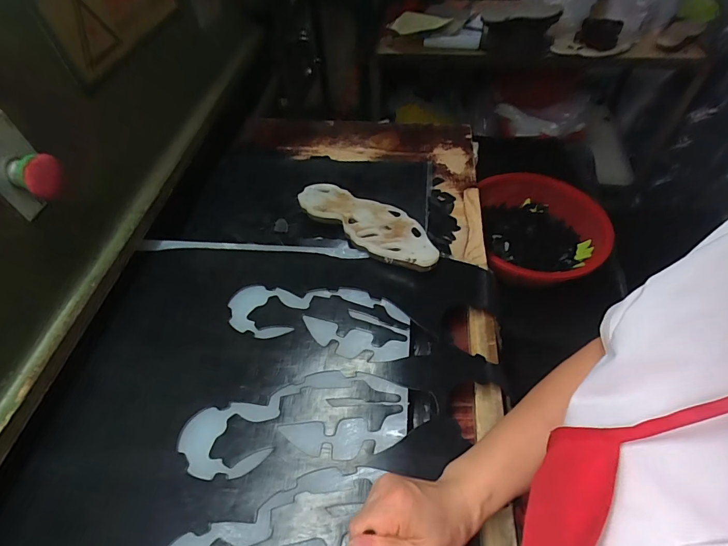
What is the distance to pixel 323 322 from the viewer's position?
1.631 ft

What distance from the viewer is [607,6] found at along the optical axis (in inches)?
55.80

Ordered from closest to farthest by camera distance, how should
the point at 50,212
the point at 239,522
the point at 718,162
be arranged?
the point at 239,522
the point at 50,212
the point at 718,162

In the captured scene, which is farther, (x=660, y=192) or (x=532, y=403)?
(x=660, y=192)

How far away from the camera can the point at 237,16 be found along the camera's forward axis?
2.655 feet

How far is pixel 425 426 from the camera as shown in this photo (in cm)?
42.0

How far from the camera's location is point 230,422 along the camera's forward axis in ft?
1.39

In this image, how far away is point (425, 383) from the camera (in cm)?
44.4

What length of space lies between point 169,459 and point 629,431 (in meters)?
0.41

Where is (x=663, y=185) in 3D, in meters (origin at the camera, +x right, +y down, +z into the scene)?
(1.217, -0.354, 1.576)

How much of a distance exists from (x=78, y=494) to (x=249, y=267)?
1.007ft

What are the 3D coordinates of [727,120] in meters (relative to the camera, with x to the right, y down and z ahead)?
(1.310, -0.550, 1.399)

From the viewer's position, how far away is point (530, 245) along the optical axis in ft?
3.65

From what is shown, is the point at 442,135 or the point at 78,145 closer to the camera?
the point at 78,145

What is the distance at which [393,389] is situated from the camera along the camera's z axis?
44.1 centimetres

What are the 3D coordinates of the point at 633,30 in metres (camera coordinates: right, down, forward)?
(0.945, -0.848, 1.360)

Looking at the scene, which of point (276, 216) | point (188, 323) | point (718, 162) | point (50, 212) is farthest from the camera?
point (718, 162)

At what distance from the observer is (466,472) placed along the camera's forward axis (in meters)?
0.34

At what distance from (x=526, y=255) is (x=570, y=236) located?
149mm

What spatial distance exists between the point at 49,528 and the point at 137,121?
0.47 meters

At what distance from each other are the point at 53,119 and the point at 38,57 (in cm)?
5.9

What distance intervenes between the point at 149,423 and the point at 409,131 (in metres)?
0.66

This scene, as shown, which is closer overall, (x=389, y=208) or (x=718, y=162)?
(x=389, y=208)
